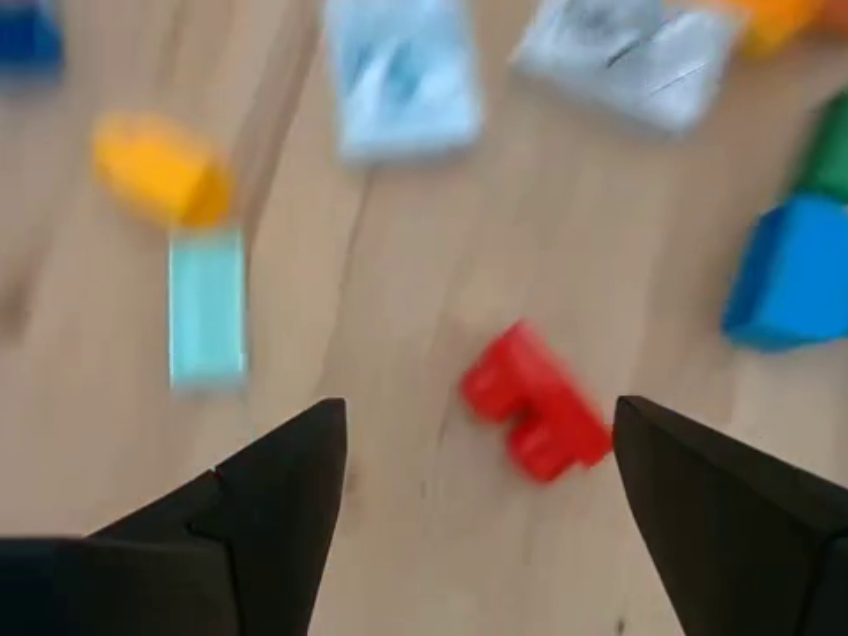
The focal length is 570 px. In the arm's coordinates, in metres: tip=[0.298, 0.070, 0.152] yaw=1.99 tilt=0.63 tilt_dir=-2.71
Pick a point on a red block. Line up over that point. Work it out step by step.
Red block: pixel (536, 421)
Where the gripper would land: (449, 452)
Error right in the picture ≈ 0.035 m
Error up in the picture ≈ 0.012 m
Picture right, in the arm's axes = (cos(yaw), sin(yaw)) = (cos(1.99), sin(1.99)) = (-0.407, 0.913)
Picture up, in the arm's axes = (-sin(yaw), cos(yaw)) = (-0.913, -0.407)
Move = error right · picture right + error up · picture up = 0.035 · (-0.407, 0.913) + 0.012 · (-0.913, -0.407) = (-0.025, 0.027) m
New position = tip + move = (0.298, 0.070) + (-0.025, 0.027) = (0.273, 0.097) m
Distance to move = √((-0.025)² + 0.027²) = 0.037 m
Lined up before the move (within 0.02 m)? 0.037 ≥ 0.02, so no
